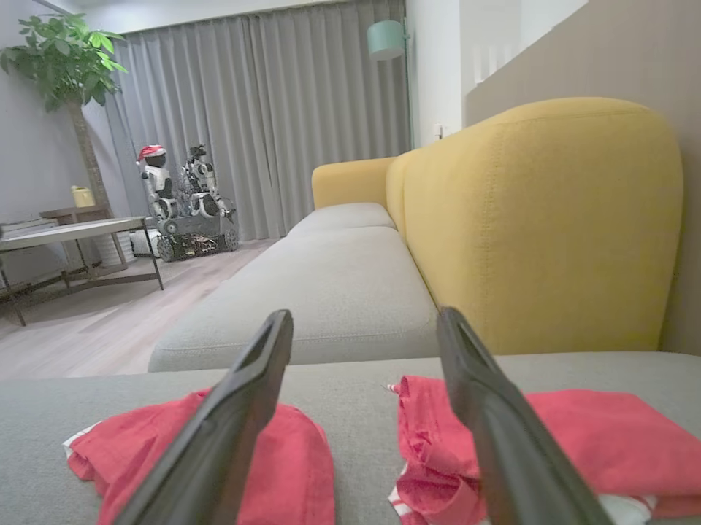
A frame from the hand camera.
* **the surface at (86, 414) distance to camera:** 384 mm
* **measured depth of the surface at (367, 293):** 732 mm
* **farther one between the surface at (640, 40) and the surface at (257, 187):** the surface at (257, 187)
* **sensor-to-surface at (83, 82) distance:** 2910 mm
* **which nearer the surface at (322, 47) vs the surface at (186, 350):** the surface at (186, 350)
* **est. distance the surface at (186, 350) to the surface at (640, 40):** 929 mm
